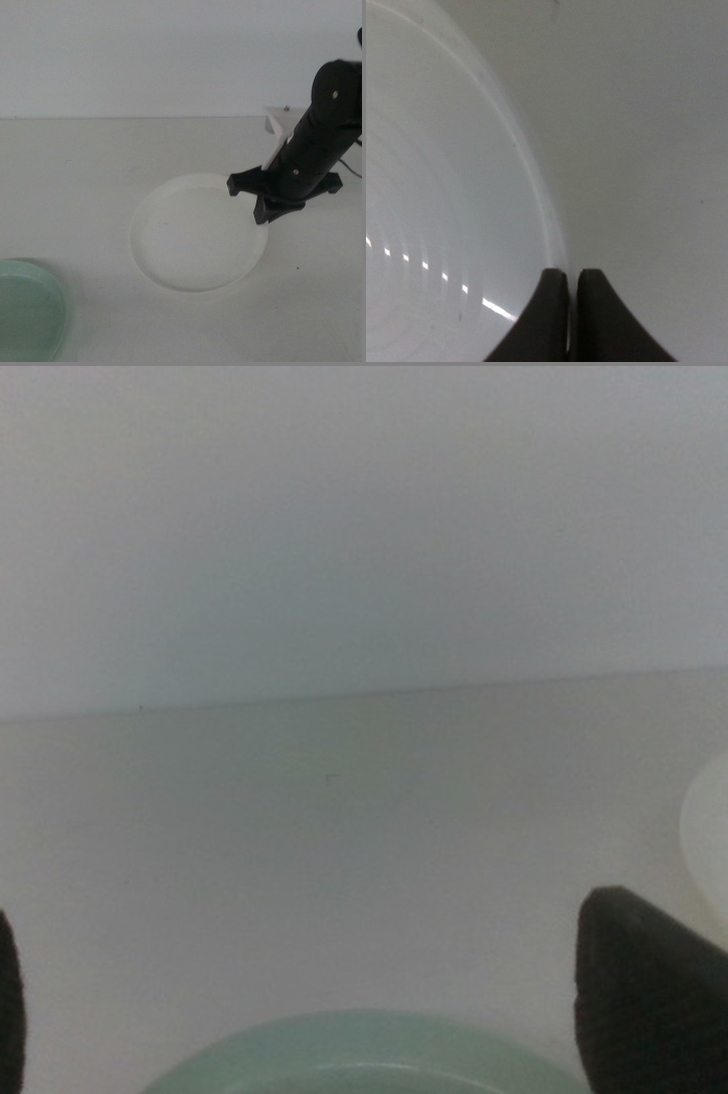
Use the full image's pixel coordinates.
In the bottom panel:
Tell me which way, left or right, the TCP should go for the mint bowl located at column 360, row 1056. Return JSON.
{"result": "right"}
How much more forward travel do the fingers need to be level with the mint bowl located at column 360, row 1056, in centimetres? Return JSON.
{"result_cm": 18.1}
